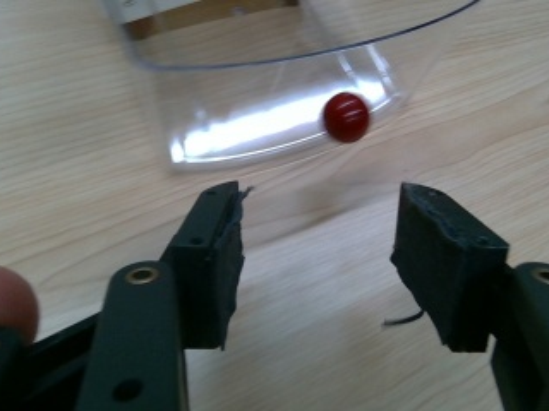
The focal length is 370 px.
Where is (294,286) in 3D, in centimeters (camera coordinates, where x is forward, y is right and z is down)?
(12.6, 0.7, 2.8)

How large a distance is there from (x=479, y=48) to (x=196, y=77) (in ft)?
0.521

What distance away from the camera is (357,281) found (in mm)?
128

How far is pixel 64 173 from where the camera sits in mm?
148

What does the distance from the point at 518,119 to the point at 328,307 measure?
0.138 m

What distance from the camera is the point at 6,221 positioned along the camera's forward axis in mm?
135

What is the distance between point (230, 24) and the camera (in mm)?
209

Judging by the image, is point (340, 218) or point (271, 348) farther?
point (340, 218)

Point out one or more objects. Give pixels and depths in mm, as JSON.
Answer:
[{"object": "knob", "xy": [347, 117], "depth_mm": 126}]

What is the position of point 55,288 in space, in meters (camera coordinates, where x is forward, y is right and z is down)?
(0.123, -0.072, 0.027)

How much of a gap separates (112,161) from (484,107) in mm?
175

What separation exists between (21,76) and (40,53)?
0.018 metres

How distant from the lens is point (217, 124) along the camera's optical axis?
0.543ft

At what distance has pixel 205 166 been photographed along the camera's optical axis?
0.152 meters

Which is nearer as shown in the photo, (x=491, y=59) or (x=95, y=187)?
(x=95, y=187)

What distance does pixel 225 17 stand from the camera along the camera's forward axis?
213 millimetres

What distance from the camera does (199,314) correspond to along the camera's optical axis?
7.5 centimetres

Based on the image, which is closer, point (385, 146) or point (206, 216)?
point (206, 216)
